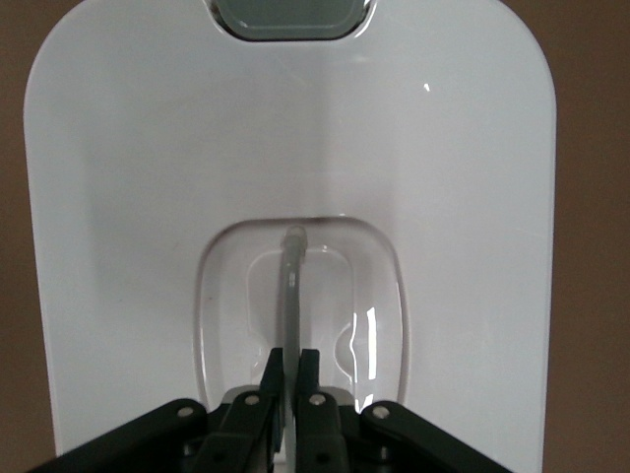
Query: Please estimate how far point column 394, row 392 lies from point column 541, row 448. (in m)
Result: 0.082 meters
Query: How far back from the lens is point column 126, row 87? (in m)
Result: 0.158 meters
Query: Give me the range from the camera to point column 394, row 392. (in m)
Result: 0.174 meters
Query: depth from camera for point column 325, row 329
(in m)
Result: 0.170 meters
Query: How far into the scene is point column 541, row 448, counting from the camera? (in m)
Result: 0.185 meters
